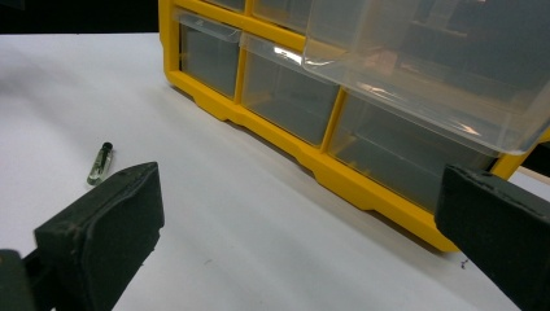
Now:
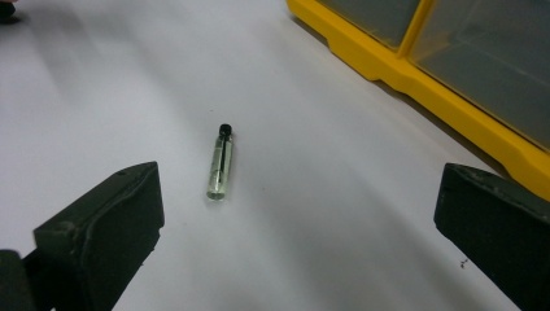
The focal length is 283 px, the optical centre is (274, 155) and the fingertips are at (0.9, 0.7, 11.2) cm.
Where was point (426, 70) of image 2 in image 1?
[253, 110]
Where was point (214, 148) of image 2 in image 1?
[97, 156]
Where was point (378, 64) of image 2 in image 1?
[224, 109]
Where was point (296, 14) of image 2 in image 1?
[173, 84]
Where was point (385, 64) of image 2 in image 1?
[228, 108]
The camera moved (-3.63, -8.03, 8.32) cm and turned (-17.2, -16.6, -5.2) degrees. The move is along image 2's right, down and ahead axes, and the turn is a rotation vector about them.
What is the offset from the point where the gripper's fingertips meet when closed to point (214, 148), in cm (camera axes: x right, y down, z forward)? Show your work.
Same point in image 1: (97, 156)
Lens distortion: small
Without the rotation = (97, 156) rotated by (17.2, 16.6, 5.2) degrees = (195, 62)
Shift in y = 62 - 148 = -86 px
Pixels from centre = 62 - 155 = -93 px
Depth = (focal length * move down - pixels from centre * move ahead) / shift = (283 * (-8.03) - (-93) * 8.32) / (-86) = (-2272.49 - (-773.76)) / (-86) = -1498.73 / (-86) = 17.4 cm
Right of the camera = (x - centre x) * depth / focal length = (214 - 274) * 17.4 / 283 = -3.7 cm
Down from the camera = (y - centre y) * depth / focal length = (148 - 155) * 17.4 / 283 = -0.4 cm
Offset = (right, down, depth) - fingertips = (-3.7, -0.4, 17.4) - (0.9, 0.7, 11.2) = (-4.6, -1.1, 6.2) cm
Between the fingers? no
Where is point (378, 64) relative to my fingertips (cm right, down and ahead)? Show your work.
Same point in image 1: (224, 109)
Lens distortion: small
Without the rotation = (224, 109) rotated by (17.2, 16.6, 5.2) degrees = (315, 14)
Shift in x = 315 - 378 = -63 px
Pixels from centre = 315 - 274 = 41 px
Depth = (focal length * move right - pixels from centre * move ahead) / shift = (283 * (-3.63) - 41 * 8.32) / (-63) = (-1027.29 - 341.12) / (-63) = -1368.41 / (-63) = 21.7 cm
Right of the camera = (x - centre x) * depth / focal length = (378 - 274) * 21.7 / 283 = 8.0 cm
Down from the camera = (y - centre y) * depth / focal length = (64 - 155) * 21.7 / 283 = -7.0 cm
Offset = (right, down, depth) - fingertips = (8.0, -7.0, 21.7) - (0.9, 0.7, 11.2) = (7.1, -7.7, 10.5) cm
Between the fingers? no
